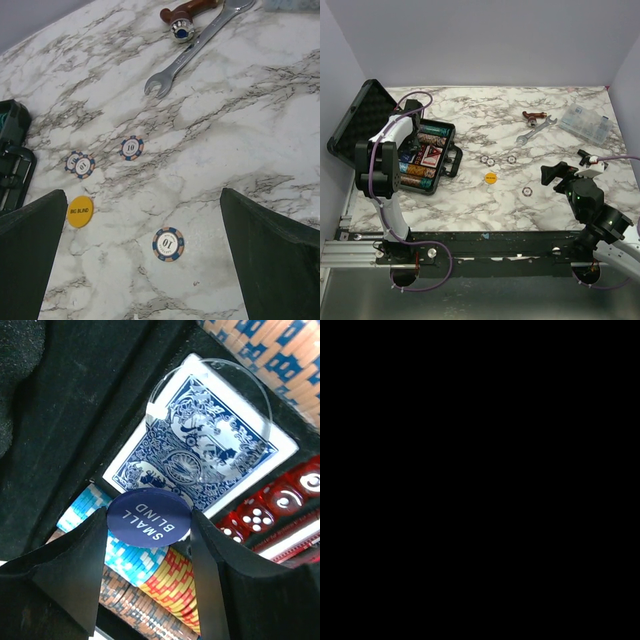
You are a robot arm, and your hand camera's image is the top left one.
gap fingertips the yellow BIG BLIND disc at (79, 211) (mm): 270
